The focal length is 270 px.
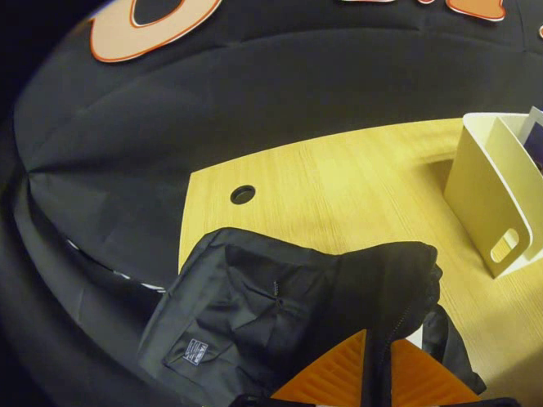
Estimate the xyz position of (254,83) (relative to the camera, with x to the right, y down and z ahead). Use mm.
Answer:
(-54, -264, 472)

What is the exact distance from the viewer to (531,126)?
24.4cm

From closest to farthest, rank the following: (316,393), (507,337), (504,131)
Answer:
(316,393) → (507,337) → (504,131)

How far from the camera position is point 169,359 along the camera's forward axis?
0.912ft

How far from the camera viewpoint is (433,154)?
1.662 ft

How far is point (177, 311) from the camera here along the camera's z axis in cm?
32.7

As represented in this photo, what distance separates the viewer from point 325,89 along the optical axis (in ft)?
1.625

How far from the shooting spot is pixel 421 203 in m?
0.428

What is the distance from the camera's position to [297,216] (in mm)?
487

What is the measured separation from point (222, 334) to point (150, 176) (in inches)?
20.34

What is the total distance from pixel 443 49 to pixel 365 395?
2.063 ft

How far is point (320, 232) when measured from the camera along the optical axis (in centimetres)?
44.7

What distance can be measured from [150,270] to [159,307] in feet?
1.960

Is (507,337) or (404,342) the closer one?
(404,342)

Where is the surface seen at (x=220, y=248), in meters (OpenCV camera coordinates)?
(-0.081, 0.075, 0.394)

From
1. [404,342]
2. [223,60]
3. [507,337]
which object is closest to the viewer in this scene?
[404,342]

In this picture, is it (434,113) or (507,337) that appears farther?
(434,113)

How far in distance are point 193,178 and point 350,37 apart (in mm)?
515

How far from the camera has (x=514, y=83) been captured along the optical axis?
0.403 meters

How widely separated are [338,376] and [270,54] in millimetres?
514

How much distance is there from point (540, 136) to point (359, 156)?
15.12 inches

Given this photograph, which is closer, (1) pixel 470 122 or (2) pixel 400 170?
(1) pixel 470 122

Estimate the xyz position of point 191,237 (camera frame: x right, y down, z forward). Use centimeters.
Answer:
(-17.2, 7.3, 53.3)
